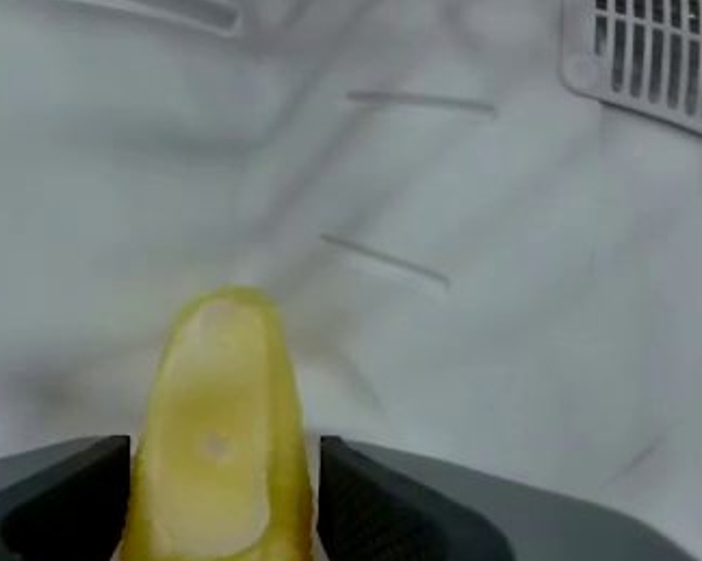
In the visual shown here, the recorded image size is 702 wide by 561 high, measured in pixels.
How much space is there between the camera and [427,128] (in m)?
0.12

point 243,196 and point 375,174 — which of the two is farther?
point 243,196

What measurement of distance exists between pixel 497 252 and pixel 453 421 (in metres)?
0.07

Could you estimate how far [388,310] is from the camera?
137mm

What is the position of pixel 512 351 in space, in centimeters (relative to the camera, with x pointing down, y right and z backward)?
(2.4, 5.7, -11.7)

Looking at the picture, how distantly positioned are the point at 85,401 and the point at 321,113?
0.16m

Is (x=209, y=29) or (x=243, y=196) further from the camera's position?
(x=243, y=196)

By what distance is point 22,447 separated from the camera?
0.07m

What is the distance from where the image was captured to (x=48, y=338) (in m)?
0.09

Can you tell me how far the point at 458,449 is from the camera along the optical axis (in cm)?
13.1

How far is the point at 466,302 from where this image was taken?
0.12m

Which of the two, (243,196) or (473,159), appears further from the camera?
(243,196)

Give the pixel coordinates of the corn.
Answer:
(213, 462)

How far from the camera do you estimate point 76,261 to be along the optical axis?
0.295ft

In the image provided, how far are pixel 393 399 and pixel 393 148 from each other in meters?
0.10

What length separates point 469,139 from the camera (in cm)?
11.0

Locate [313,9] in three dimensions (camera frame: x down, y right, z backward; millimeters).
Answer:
(-113, -7, -117)

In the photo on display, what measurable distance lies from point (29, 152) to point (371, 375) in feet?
0.52
